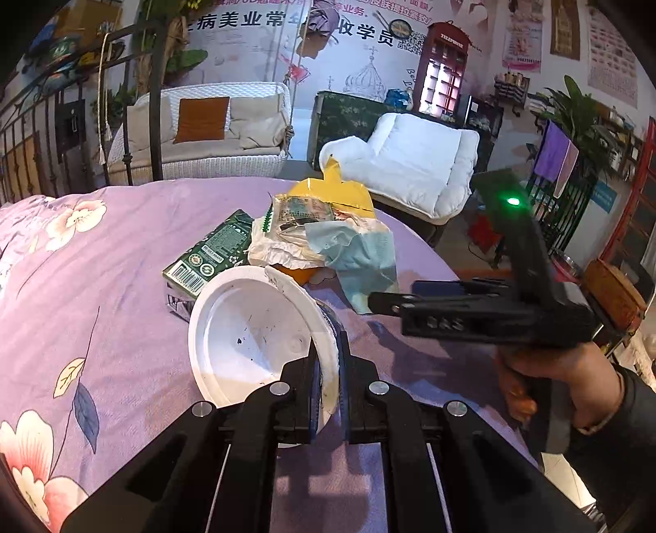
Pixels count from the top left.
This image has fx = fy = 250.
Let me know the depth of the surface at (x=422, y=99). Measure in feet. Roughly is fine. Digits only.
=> 7
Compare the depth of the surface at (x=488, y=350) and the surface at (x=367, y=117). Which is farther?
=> surface at (x=367, y=117)
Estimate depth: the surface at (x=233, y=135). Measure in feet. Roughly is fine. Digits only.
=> 4
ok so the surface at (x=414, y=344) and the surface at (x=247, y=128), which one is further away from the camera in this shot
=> surface at (x=247, y=128)
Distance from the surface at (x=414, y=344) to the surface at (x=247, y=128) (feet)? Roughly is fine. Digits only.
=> 5
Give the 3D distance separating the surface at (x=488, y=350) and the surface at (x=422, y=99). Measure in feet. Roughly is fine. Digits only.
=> 9
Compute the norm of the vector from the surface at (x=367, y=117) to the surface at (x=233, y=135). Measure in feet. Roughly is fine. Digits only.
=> 4
